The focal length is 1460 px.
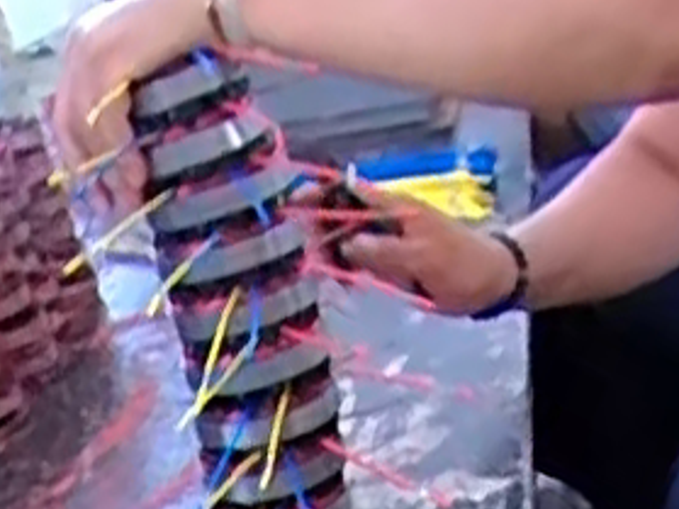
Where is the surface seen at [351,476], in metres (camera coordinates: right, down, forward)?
(0.007, 0.134, 0.877)

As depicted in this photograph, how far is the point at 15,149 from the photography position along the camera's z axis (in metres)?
1.273

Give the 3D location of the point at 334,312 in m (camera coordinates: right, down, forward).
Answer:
(-0.004, 0.044, 1.092)

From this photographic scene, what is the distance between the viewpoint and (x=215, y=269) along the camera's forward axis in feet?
2.603

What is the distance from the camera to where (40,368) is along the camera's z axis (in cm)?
120.7

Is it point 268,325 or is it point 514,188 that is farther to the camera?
point 514,188

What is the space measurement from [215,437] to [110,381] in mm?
423

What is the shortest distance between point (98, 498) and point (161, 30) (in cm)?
35.7

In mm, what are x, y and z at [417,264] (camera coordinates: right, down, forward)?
(50, 6, 945)

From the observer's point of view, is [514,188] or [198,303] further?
[514,188]

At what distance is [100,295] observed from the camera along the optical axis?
4.607ft

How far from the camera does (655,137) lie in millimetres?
1072

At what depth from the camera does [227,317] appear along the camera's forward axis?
0.805 m

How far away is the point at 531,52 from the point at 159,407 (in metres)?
0.458

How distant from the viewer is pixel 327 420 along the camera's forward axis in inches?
33.05

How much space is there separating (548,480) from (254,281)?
2.354 feet

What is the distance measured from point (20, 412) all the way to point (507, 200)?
56.9 cm

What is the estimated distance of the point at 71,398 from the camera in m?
1.198

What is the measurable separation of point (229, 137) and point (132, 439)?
0.339 m

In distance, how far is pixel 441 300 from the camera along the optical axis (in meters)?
0.955
